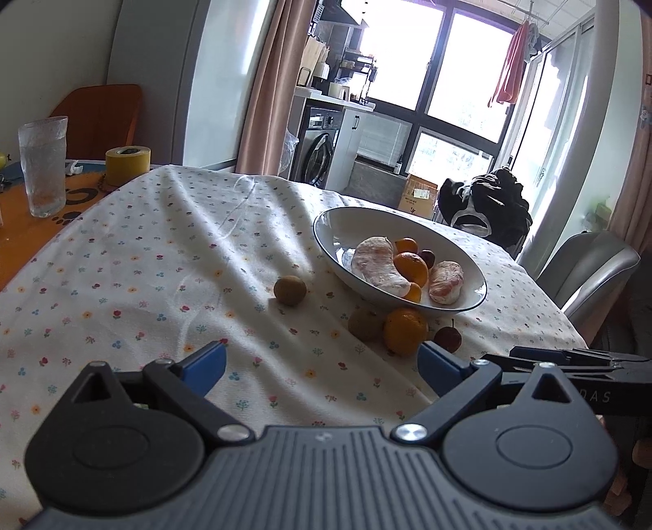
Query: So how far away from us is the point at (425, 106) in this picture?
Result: Looking through the camera, the point at (425, 106) is about 2361 millimetres away.
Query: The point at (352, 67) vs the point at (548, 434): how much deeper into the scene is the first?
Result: The point at (352, 67) is more remote from the camera than the point at (548, 434) by 2290 millimetres.
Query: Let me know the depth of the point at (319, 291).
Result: The point at (319, 291) lies at roughly 283 millimetres from the camera.
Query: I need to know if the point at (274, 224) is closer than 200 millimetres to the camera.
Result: no
